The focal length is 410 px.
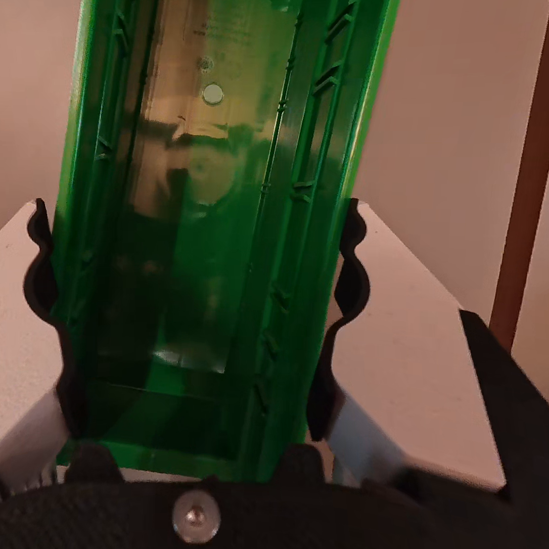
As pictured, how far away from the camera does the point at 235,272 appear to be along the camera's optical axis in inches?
8.80

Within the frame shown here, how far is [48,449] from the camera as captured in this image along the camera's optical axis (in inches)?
2.66

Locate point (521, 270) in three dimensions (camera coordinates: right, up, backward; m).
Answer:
(0.147, 0.007, -0.290)

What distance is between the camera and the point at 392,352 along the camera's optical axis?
8.3 centimetres

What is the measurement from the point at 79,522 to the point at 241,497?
20 mm

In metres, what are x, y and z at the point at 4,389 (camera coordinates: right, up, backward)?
(-0.046, -0.019, -0.063)

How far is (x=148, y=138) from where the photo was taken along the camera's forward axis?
197 millimetres

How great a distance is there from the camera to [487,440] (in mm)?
72

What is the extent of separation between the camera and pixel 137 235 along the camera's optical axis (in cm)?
20.5

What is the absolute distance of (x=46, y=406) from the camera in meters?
0.064

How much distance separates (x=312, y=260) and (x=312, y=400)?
74 millimetres

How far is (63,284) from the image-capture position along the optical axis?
13.1 cm

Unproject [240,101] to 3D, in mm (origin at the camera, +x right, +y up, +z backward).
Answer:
(-20, 92, -206)

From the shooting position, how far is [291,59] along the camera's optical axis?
0.205 metres
